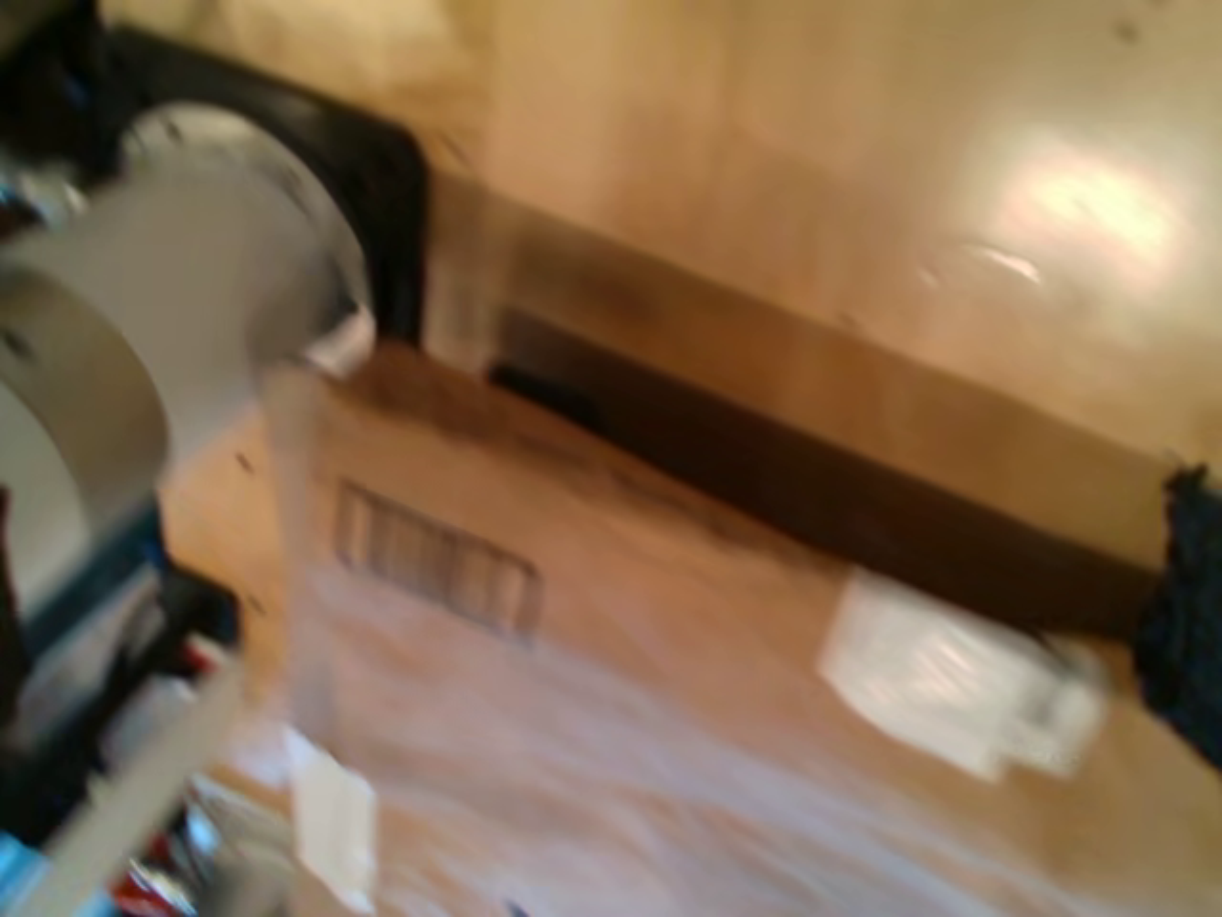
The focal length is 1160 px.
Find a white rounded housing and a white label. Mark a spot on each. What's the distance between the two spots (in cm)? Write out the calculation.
White rounded housing: at (153, 325), depth ≈ 38.5 cm
White label: at (946, 677), depth ≈ 36.8 cm
Difference across the image ≈ 27.9 cm
Depth difference = 38.5 − 36.8 = 1.7 cm
Total distance = √(difference across the image² + depth difference²) = √(27.9² + 1.7²) = 28.0 cm
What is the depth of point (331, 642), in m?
0.46
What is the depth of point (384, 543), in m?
0.42
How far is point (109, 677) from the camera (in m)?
0.61
